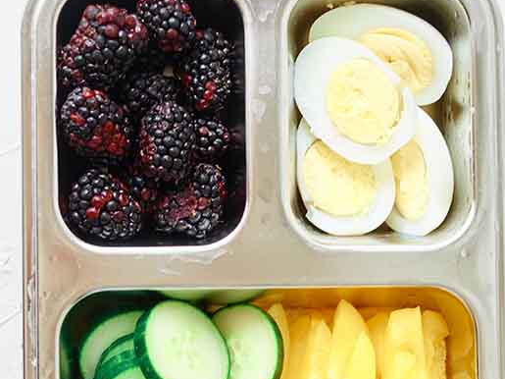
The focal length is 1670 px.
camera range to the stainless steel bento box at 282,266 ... 21.2in
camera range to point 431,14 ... 22.2in
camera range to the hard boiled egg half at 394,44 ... 21.7in
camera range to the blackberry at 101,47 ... 20.8in
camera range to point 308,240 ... 21.2in
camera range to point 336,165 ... 21.5in
